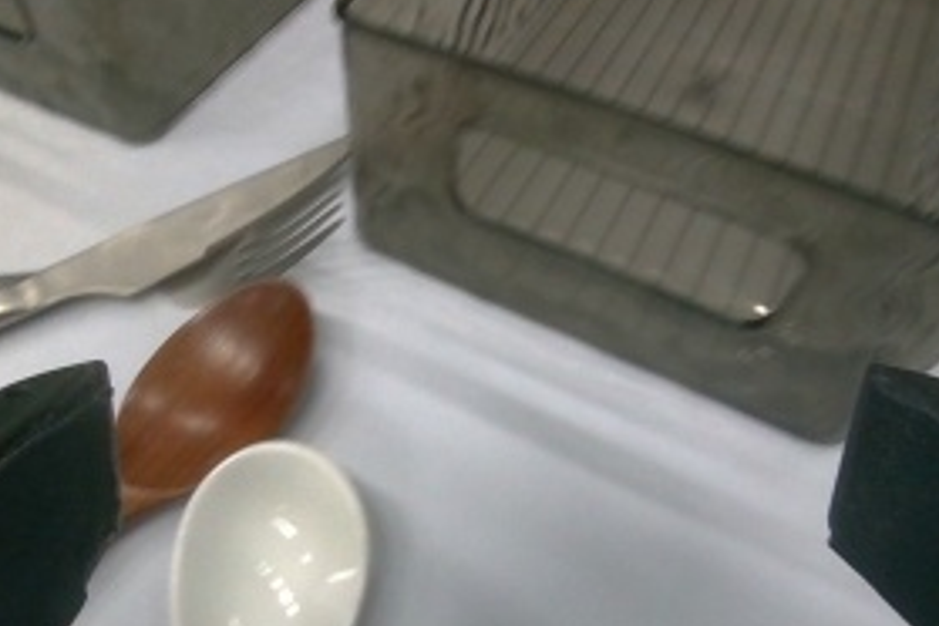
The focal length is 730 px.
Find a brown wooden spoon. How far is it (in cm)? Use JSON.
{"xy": [213, 392], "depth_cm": 18.1}
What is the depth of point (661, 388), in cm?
20.0
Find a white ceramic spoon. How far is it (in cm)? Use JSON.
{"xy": [274, 540], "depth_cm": 16.8}
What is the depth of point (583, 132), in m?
0.154
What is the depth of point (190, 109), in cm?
26.8
